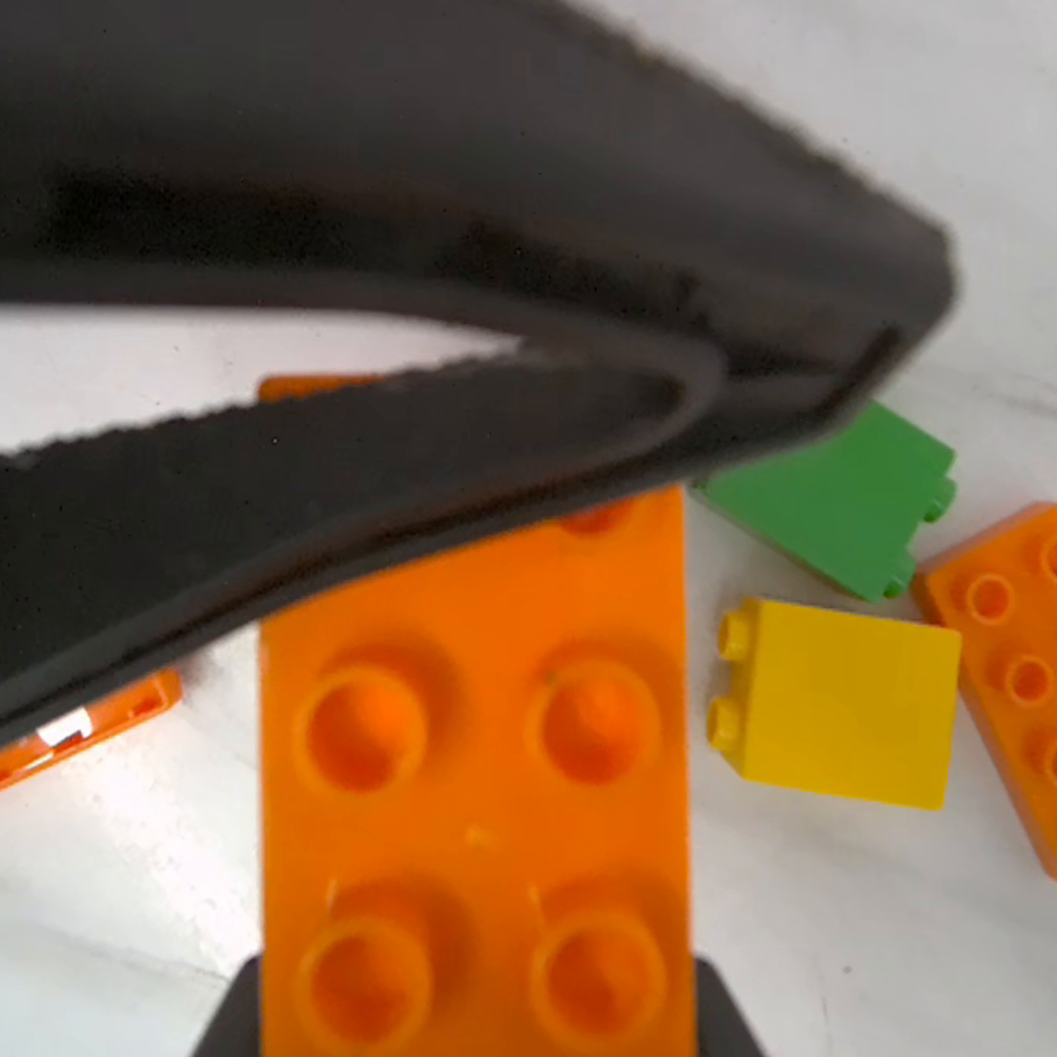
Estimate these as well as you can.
Trimming one side off the image so that the green brick at <845, 496> stays in, which side goes, the left or right?
Left.
To centre the yellow brick at <836, 710> in the next shot, should the wrist yaw left or right?
Right.
If the image were rotated a full 360 degrees, which side would the green brick at <845, 496> be on, right or left?
Right.
